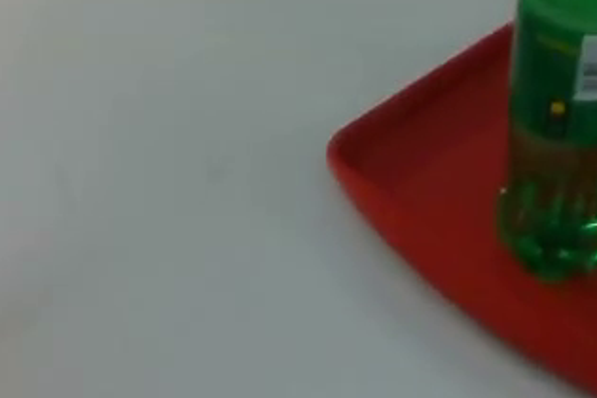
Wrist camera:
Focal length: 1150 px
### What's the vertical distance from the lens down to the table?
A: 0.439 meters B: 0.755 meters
A

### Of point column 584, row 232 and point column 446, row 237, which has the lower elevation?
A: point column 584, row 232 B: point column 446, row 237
B

